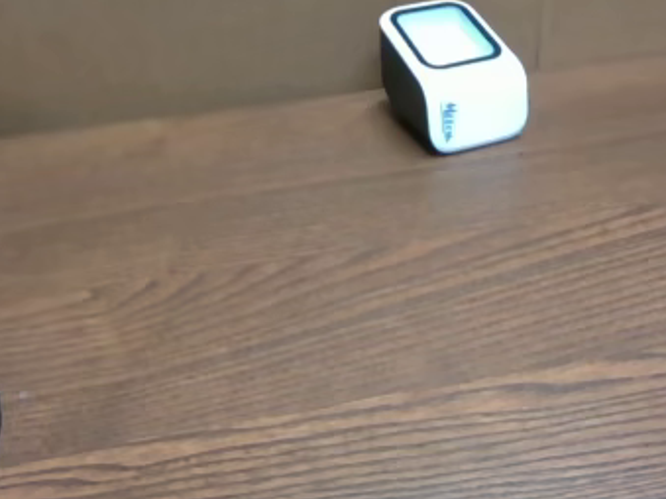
### Quick check: width of the scanner?
4.5 in

### How far back from the lens is the scanner?
19.2 in

